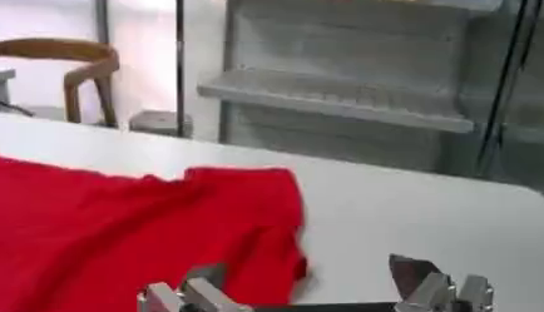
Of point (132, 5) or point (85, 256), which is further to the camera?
point (132, 5)

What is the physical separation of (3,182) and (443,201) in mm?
560

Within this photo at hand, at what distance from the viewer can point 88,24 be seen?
2.119 m

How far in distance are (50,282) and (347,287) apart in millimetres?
249

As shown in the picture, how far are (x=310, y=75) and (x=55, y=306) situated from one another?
57.95 inches

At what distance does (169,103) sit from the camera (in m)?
2.133

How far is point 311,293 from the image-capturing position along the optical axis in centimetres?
35.7

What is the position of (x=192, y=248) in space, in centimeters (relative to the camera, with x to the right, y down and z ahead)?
(-7.7, 9.0, 40.5)

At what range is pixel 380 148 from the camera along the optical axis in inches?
66.55

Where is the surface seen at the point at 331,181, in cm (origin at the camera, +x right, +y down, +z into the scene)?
(8.7, 3.7, 59.5)

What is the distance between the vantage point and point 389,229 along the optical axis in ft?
1.552

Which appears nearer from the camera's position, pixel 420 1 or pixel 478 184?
pixel 478 184

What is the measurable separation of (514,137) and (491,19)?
0.396m

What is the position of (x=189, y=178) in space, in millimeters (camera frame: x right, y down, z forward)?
(-105, 30, 544)

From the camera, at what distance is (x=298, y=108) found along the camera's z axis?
4.515 ft

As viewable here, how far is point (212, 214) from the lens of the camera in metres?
0.469

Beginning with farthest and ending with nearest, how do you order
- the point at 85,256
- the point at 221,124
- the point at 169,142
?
the point at 221,124, the point at 169,142, the point at 85,256

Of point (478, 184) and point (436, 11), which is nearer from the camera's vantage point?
point (478, 184)

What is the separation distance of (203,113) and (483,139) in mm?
954

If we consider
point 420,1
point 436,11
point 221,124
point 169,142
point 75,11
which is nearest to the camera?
point 169,142

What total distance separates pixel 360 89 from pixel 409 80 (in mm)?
219

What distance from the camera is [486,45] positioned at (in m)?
1.297

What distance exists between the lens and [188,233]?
1.408 feet
